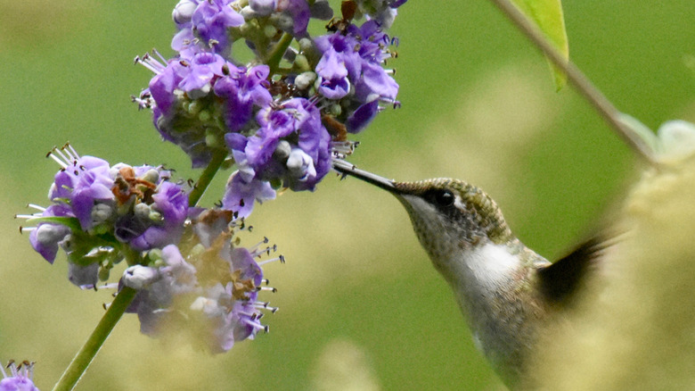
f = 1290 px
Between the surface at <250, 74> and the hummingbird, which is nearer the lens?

The surface at <250, 74>.

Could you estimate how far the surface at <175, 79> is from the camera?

19.7 centimeters.

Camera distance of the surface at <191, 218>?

19.8 centimeters.

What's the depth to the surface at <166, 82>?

19.7 centimeters.

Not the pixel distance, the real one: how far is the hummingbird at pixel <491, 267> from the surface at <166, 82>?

10.2 centimeters.

